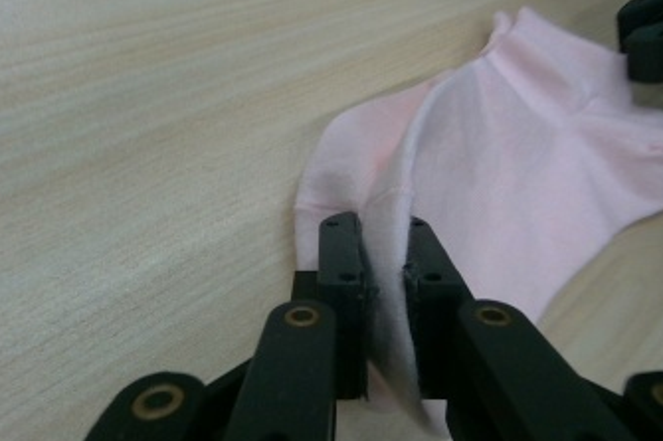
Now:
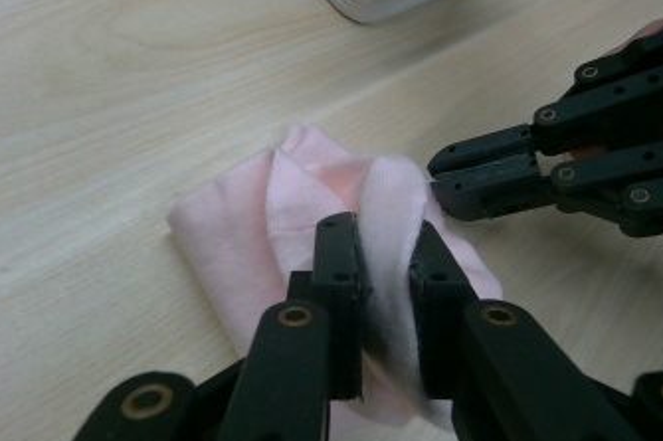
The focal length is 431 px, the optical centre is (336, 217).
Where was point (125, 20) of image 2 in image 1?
out of view
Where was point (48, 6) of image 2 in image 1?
out of view
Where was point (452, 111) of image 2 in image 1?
[592, 11]
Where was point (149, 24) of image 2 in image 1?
out of view
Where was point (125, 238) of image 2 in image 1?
[322, 73]
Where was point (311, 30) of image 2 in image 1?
out of view
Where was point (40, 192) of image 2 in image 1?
[250, 27]
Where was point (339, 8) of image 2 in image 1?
out of view
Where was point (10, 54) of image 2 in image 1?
out of view
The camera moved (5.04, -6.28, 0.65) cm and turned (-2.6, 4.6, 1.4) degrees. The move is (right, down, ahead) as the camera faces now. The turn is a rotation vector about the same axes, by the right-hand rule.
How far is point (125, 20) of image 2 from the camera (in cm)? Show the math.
Match in image 1: out of view, so can't triangulate
Estimated depth ≈ 16.3 cm
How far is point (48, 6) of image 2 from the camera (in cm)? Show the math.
Match in image 1: out of view, so can't triangulate
Estimated depth ≈ 15.4 cm
